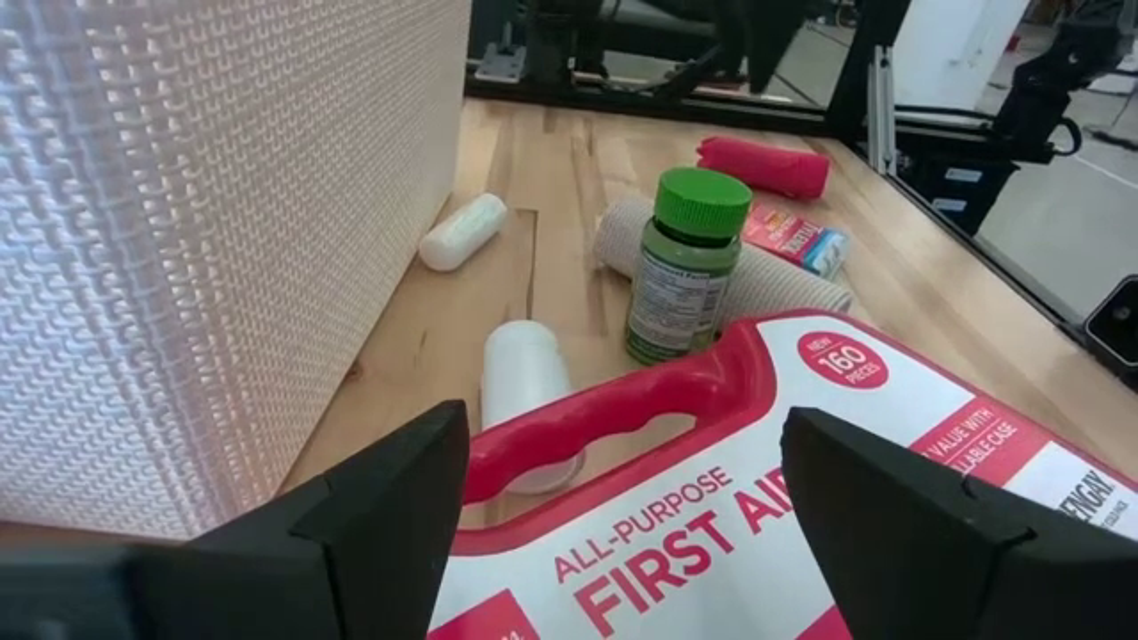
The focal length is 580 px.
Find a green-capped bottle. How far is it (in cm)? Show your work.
Location: (689, 246)
Opposite edges: (641, 257), (727, 279)
Span in the image = √((727 − 641)² + (279 − 257)²) = 89 px
Actual span ≈ 5.1 cm
Distance = focal length × actual span ÷ span in the image = 580 × 5.1 ÷ 89 = 33.2 cm
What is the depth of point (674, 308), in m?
0.344
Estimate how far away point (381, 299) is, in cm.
36.5
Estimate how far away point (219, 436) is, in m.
0.198
